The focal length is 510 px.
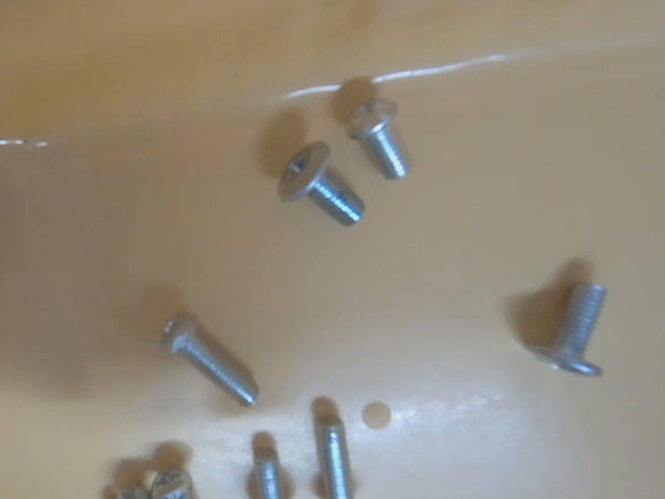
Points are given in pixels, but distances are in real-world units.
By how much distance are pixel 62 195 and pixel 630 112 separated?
0.101 metres

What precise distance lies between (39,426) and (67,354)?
0.018 m

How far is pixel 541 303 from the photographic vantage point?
0.115 meters

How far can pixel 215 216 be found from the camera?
9.6 cm

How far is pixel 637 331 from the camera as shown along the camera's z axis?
4.75 inches

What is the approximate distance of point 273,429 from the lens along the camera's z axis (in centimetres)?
11.2

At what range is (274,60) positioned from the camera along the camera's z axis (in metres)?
0.089

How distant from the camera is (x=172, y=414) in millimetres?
106

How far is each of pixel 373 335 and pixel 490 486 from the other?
4.1 centimetres

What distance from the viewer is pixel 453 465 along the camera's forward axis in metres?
0.122

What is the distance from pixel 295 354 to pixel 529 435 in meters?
0.049

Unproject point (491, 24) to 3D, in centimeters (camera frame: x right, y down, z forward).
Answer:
(2.4, -3.5, 9.7)

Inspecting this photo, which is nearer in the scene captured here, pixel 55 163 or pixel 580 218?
pixel 55 163

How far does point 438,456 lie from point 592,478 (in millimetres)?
30

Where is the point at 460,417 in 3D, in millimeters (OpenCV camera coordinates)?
(23, 32, 119)

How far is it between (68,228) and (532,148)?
8.6cm

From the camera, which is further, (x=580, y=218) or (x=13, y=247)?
(x=580, y=218)

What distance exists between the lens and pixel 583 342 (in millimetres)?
116

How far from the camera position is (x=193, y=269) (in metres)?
0.098

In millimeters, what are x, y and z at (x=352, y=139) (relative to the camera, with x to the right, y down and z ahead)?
(2, -19, 98)
